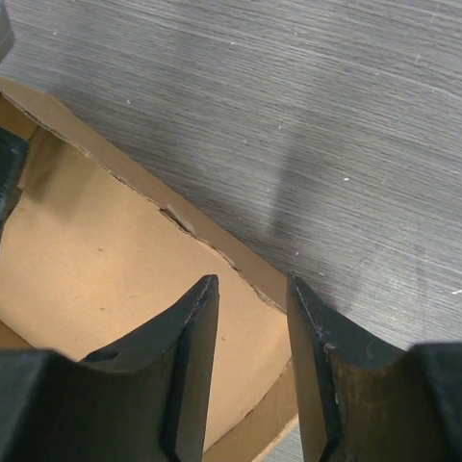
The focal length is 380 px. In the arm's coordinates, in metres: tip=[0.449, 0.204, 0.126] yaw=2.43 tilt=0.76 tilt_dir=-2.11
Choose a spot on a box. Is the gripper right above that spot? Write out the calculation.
Box: pixel (104, 245)
Where the gripper would land: (277, 241)
Error right in the image ≈ -0.127 m
Error up in the image ≈ -0.005 m
Image right, in the arm's axes = (cos(yaw), sin(yaw)) = (cos(2.43), sin(2.43)) = (-0.757, 0.653)
Image up, in the arm's axes = (-sin(yaw), cos(yaw)) = (-0.653, -0.757)
Move = error right × image right + error up × image up = -0.127 × (-0.757, 0.653) + (-0.005) × (-0.653, -0.757) = (0.099, -0.079) m
New position = tip + move = (0.449, 0.204) + (0.099, -0.079) = (0.548, 0.125) m
Length of the move = √(0.099² + (-0.079)²) = 0.127 m
Lined up (within 0.02 m)? 0.127 ≥ 0.02, so no
